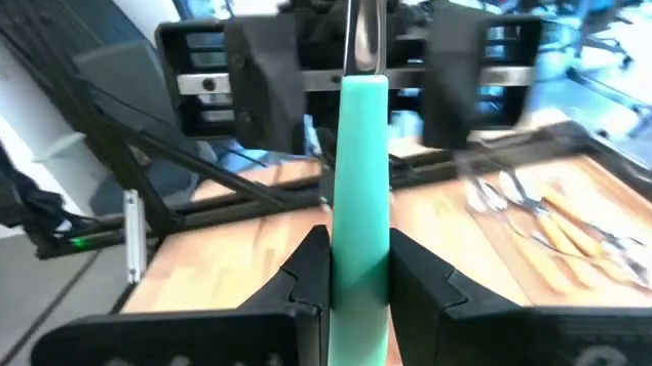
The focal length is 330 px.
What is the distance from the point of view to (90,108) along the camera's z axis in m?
0.490

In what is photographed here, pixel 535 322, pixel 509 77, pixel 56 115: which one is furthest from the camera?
pixel 56 115

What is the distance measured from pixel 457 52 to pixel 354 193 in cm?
8.4

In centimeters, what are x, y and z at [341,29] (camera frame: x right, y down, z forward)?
(0.8, -7.5, 16.1)

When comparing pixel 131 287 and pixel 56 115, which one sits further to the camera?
pixel 56 115

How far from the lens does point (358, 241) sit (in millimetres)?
85

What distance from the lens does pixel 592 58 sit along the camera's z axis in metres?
2.725

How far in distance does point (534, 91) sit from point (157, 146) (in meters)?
0.515

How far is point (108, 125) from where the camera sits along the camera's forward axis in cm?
50.5

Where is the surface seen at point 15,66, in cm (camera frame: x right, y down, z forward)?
(-215.2, -81.1, 233.2)

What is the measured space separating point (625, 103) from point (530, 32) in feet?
9.048

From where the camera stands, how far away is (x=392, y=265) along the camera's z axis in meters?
0.086

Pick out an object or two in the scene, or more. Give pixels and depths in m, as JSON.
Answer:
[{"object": "green-handled spoon", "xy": [363, 194], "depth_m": 0.085}]

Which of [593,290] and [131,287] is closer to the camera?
[593,290]

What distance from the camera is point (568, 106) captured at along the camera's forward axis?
2271 millimetres

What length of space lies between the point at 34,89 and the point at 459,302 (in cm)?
325.4

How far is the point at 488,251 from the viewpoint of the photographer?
403 millimetres

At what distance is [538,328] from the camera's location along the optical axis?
37 mm
